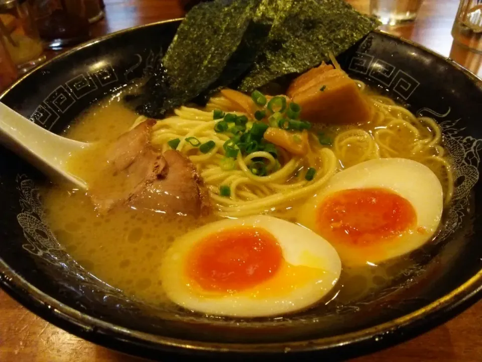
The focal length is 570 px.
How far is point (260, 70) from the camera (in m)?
0.26
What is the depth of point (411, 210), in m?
0.19
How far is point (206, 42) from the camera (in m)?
0.26
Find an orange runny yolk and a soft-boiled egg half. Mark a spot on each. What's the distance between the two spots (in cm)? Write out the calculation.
Orange runny yolk: pixel (234, 259), depth ≈ 17.6 cm
Soft-boiled egg half: pixel (249, 268), depth ≈ 17.3 cm
Offset across the image ≈ 0.5 cm
Depth offset = 17.6 - 17.3 = 0.3 cm
Total distance = √(offset across the image² + depth offset²) = √(0.5² + 0.3²) = 0.6 cm
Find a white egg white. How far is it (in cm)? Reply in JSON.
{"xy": [251, 298], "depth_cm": 16.6}
